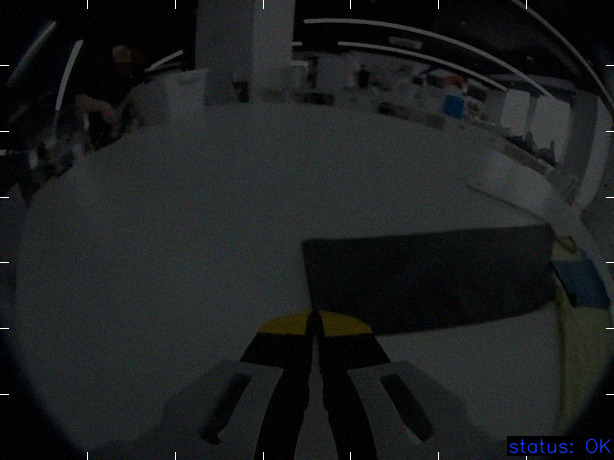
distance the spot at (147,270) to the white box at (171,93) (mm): 899
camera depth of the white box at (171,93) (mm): 623
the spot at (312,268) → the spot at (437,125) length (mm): 2475
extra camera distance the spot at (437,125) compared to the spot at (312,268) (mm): 1641
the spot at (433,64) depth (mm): 3941
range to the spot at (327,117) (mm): 604
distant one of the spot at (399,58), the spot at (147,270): spot at (399,58)
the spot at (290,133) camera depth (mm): 436
